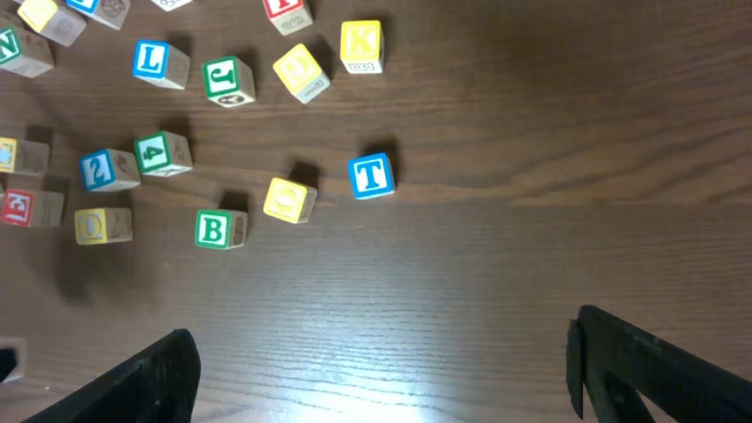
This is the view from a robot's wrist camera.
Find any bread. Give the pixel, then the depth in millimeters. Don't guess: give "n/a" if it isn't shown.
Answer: n/a
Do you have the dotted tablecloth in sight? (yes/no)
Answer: No
